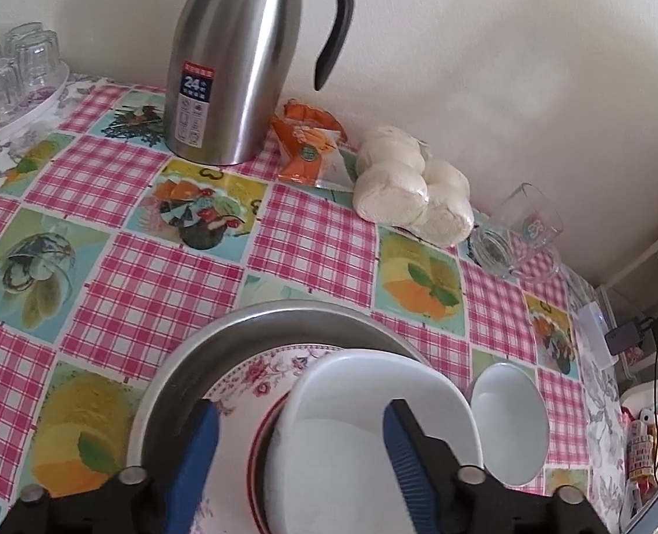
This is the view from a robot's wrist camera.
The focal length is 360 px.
[INFO] point 499,269 depth estimate: 447 millimetres
[INFO] point 471,352 camera depth: 354 millimetres
[INFO] point 345,117 depth estimate: 493 millimetres
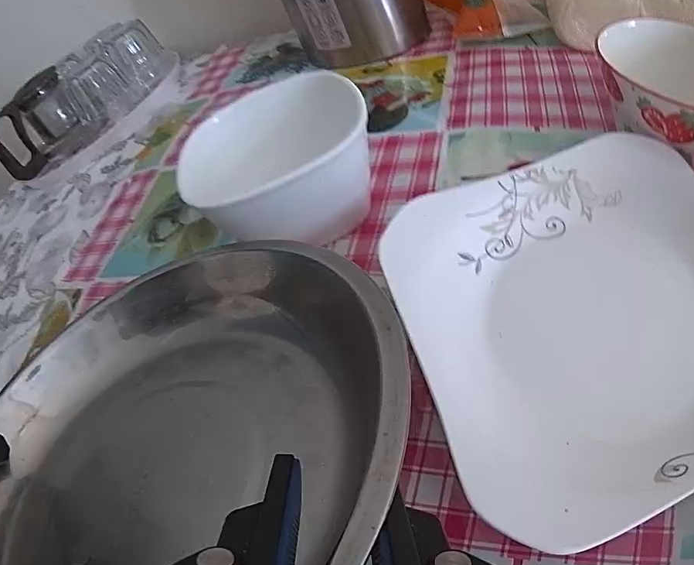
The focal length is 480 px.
[INFO] point 661,233 depth estimate: 193 millimetres
[INFO] point 486,66 camera depth: 336 millimetres
[INFO] point 511,83 depth estimate: 312 millimetres
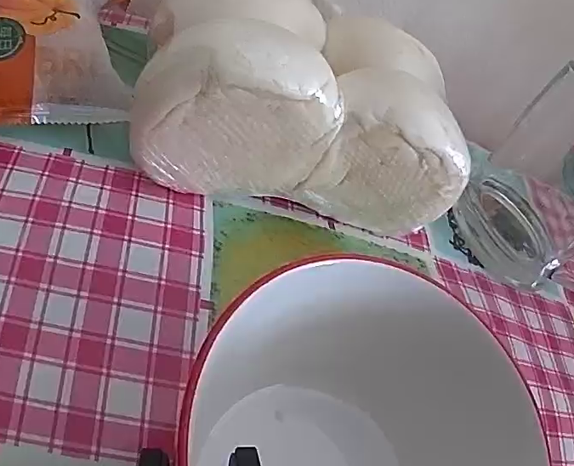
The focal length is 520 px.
[INFO] point 527,7 depth estimate: 337 millimetres
[INFO] point 399,435 camera depth: 165 millimetres
[INFO] point 415,440 depth estimate: 162 millimetres
